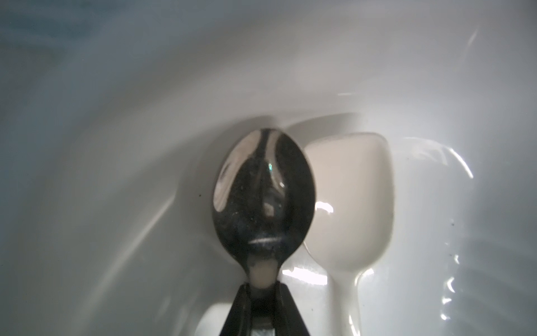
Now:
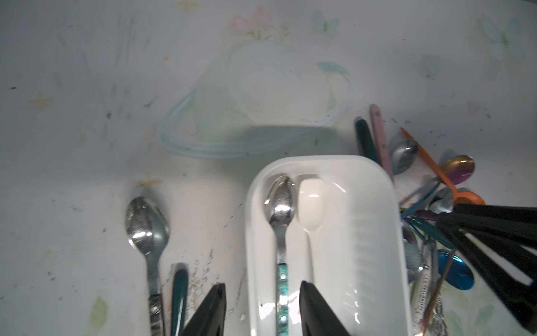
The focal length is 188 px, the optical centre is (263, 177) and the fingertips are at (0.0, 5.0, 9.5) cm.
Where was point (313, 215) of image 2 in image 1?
[347, 236]
